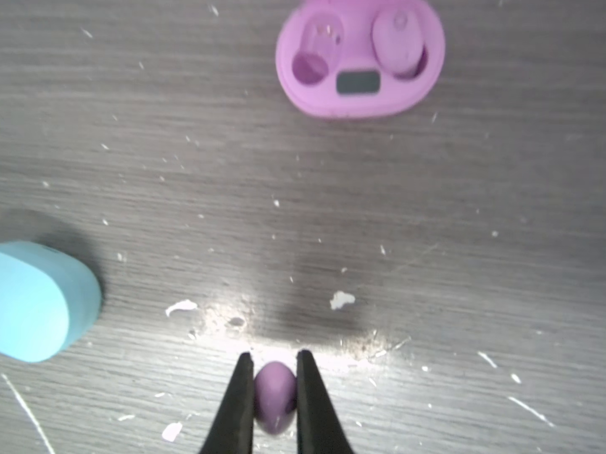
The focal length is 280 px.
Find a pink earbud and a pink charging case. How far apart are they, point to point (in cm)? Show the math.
Pink earbud: at (275, 393), depth: about 8.5 cm
Pink charging case: at (361, 59), depth: about 9.8 cm
Gap in the image plane: about 10.4 cm
Depth gap = 9.8 - 8.5 = 1.3 cm
Straight-line distance = sqrt(gap in the image plane^2 + depth gap^2) = sqrt(10.4^2 + 1.3^2) = 10.5 cm
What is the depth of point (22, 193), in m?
0.140
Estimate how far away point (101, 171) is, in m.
0.134
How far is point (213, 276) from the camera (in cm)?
13.1
